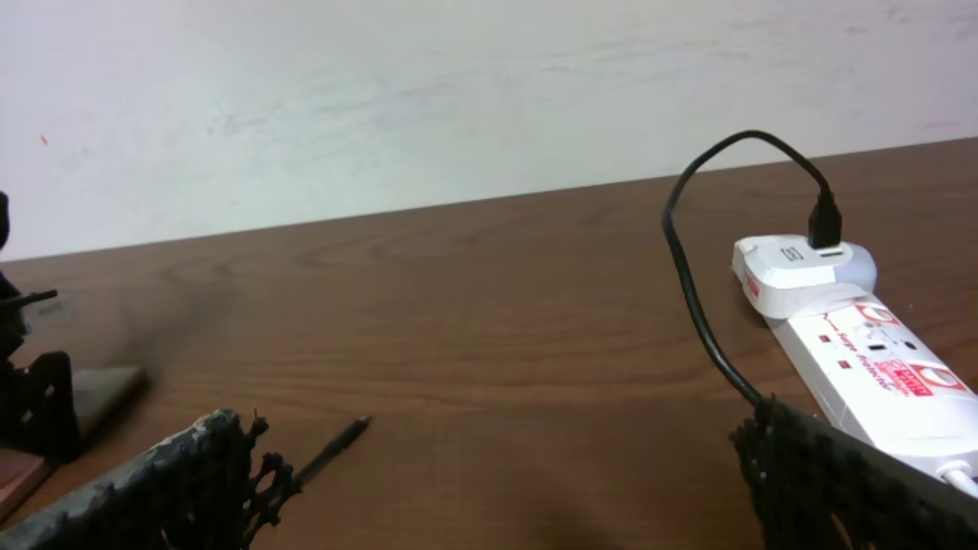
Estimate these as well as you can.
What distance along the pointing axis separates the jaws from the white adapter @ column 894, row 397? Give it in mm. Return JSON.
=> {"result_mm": 124}
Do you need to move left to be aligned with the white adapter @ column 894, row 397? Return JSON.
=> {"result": false}
